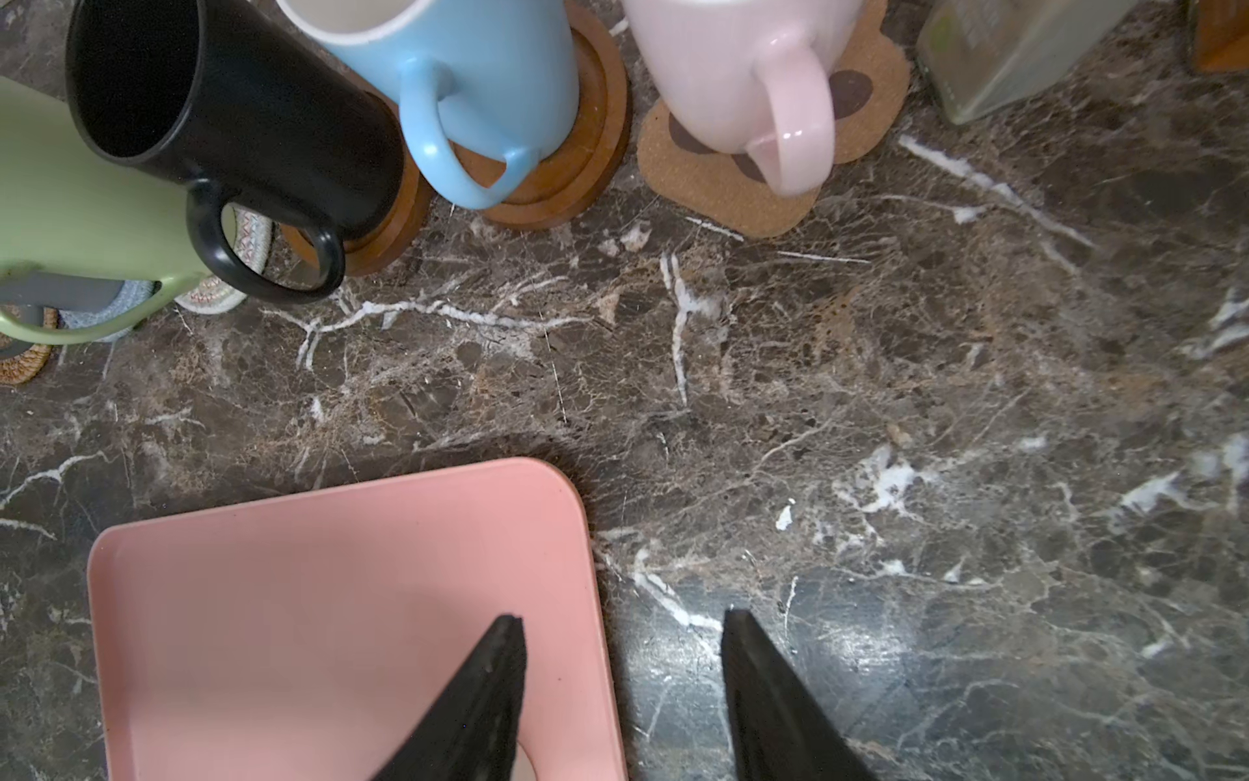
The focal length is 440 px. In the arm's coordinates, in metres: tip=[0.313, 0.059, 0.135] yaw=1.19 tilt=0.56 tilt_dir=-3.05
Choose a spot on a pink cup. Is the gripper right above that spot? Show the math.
Pink cup: pixel (743, 73)
Where the gripper would land: (690, 505)
Offset right in the picture ≈ 0.027 m
Offset up in the picture ≈ 0.138 m
Picture right, in the arm's axes = (cos(yaw), sin(yaw)) = (cos(1.19), sin(1.19)) = (0.372, 0.928)
Picture up, in the arm's axes = (-sin(yaw), cos(yaw)) = (-0.928, 0.372)
Move = offset right × picture right + offset up × picture up = 0.027 × (0.372, 0.928) + 0.138 × (-0.928, 0.372) = (-0.118, 0.076) m
Target = tip + move = (0.313, 0.059) + (-0.118, 0.076) = (0.195, 0.135) m
Length of the move = √((-0.118)² + 0.076²) = 0.140 m
Lined up (within 0.02 m)? 0.140 ≥ 0.02, so no
